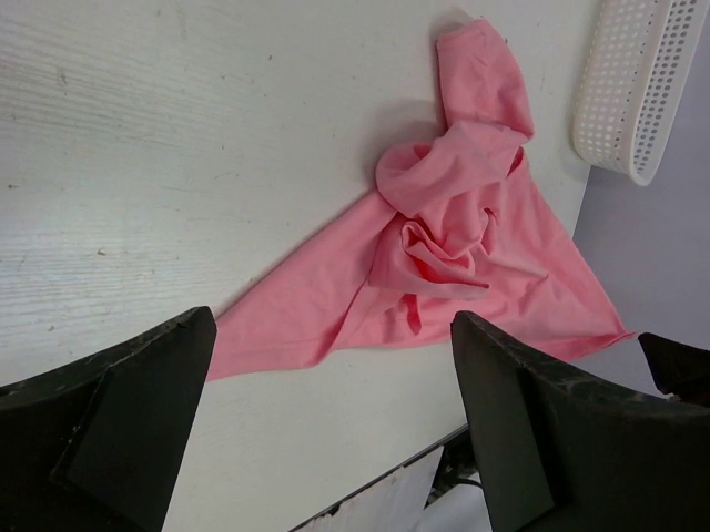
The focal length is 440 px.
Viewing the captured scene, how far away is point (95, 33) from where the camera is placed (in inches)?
7.56

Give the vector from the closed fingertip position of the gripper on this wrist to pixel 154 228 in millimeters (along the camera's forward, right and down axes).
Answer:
(85, -98, -39)

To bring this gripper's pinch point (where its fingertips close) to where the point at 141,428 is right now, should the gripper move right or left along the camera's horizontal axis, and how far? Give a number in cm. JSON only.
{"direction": "left", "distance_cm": 4.2}

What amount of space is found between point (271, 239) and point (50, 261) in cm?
12.7

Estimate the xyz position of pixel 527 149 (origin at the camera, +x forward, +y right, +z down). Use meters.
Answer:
(0.539, 0.225, -0.151)

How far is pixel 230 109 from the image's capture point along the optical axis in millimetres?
247

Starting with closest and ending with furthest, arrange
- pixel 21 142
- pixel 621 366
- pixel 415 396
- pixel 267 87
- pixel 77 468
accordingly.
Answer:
1. pixel 77 468
2. pixel 21 142
3. pixel 267 87
4. pixel 415 396
5. pixel 621 366

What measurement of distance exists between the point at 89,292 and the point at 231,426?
5.70 inches

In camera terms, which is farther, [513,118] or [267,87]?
[513,118]

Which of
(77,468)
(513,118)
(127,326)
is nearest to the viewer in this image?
(77,468)

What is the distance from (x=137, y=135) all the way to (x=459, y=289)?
0.251 m

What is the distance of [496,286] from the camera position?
1.563ft

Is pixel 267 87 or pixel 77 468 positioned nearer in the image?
pixel 77 468

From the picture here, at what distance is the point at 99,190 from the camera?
0.688 feet

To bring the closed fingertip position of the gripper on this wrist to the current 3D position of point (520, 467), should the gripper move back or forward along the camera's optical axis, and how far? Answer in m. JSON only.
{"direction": "back", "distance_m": 0.059}

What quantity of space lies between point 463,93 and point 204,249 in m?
0.263

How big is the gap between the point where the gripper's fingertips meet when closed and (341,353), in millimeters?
237

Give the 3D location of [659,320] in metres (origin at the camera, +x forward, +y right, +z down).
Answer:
(0.738, 0.536, 0.087)

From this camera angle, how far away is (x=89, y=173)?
0.205 metres

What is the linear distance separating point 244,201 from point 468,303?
28.8 cm

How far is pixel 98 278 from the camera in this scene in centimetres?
22.0

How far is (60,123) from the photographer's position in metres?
0.192

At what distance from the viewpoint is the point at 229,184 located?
0.851 ft

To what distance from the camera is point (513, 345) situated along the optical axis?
0.108 m

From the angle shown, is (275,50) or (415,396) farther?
(415,396)

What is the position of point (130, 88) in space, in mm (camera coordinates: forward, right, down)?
(208, -104, -88)

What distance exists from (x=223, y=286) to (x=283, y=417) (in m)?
0.132
